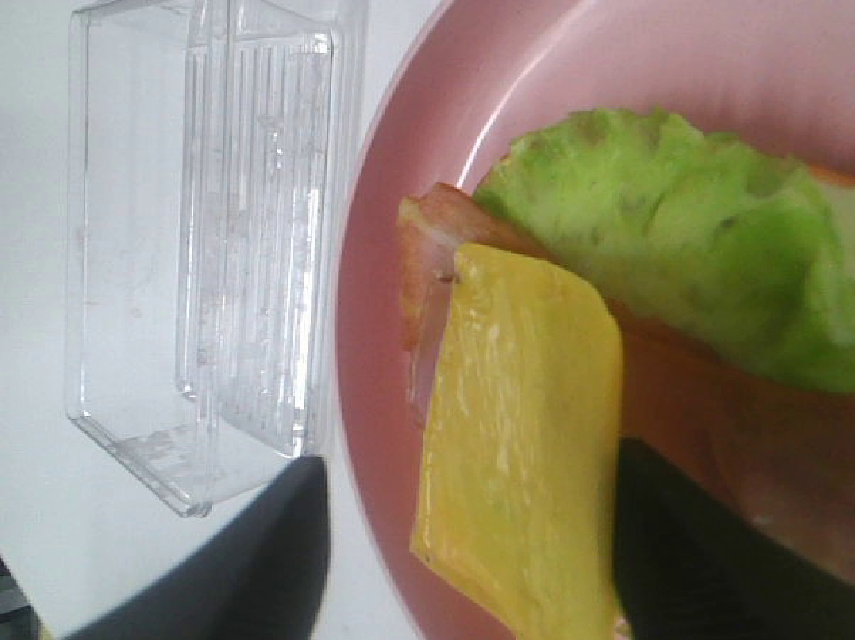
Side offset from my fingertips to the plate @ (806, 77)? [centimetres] right: 7.2 cm
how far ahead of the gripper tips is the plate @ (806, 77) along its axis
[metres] roughly 0.050 m
